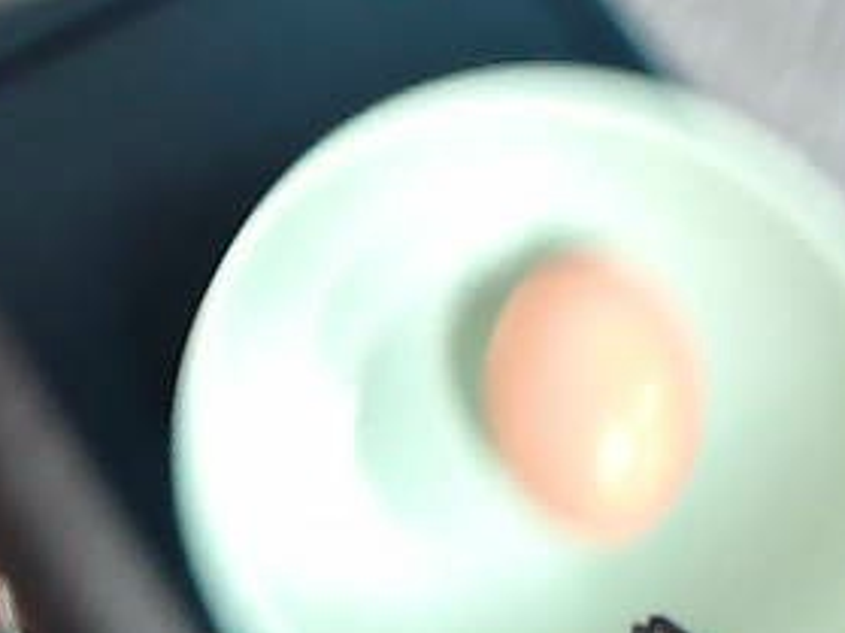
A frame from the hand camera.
Relative to the camera, the egg @ <592, 374> sits at a depth of 27.4 centimetres.
The real width of the egg @ <592, 374> is roughly 4.5 centimetres.
